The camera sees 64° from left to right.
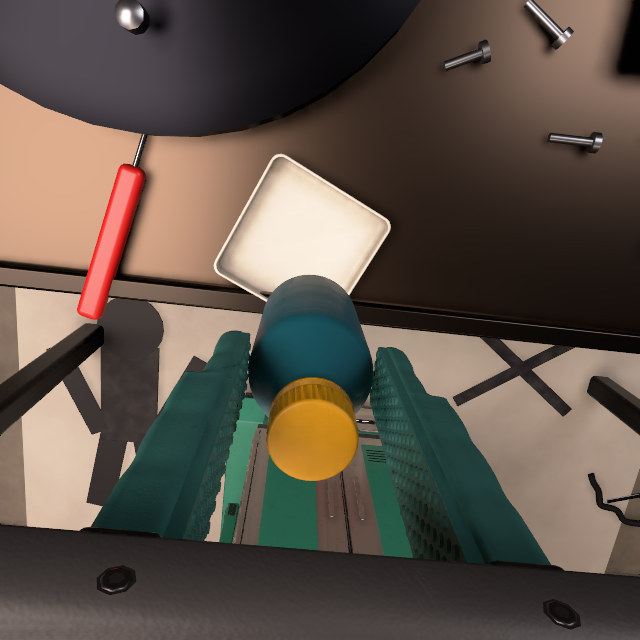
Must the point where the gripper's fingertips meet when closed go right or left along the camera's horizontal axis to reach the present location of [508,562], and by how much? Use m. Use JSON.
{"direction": "right", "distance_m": 0.037}

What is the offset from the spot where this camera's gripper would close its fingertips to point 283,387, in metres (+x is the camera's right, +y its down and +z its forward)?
(-0.008, 0.003, -0.041)

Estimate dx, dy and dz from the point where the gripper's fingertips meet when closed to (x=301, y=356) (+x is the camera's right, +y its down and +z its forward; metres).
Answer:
(-0.003, -0.006, -0.026)

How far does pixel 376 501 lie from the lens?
100.4 centimetres

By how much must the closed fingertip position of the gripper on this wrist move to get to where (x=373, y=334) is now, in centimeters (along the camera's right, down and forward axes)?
(15.2, 2.1, 122.9)

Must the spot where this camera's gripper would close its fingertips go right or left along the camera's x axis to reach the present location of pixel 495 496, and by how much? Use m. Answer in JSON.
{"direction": "right", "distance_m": 0.042}

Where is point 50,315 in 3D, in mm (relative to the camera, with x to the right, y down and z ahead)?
(-728, -12, 1395)

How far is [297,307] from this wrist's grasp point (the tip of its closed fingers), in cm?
2.5

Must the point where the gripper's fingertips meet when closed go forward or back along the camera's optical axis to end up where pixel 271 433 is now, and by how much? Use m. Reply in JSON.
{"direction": "back", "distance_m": 0.054}

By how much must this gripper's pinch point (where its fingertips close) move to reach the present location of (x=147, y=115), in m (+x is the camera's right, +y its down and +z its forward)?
(-0.163, -0.216, 0.290)

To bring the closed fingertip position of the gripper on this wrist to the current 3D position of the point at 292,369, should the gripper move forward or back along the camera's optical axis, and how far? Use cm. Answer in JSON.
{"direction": "back", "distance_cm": 2.8}

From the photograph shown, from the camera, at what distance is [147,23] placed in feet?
1.42

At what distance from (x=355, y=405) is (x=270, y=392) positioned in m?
0.03

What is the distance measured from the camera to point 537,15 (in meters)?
0.53

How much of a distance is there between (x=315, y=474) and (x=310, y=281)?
0.12 m

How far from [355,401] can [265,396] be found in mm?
33

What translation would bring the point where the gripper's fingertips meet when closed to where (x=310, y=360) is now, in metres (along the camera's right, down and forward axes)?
(0.000, -0.005, -0.027)

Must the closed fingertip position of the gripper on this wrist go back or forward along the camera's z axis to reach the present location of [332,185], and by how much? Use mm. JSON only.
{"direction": "forward", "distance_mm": 347}

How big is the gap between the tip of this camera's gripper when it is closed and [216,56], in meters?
0.39

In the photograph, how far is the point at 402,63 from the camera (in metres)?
0.55
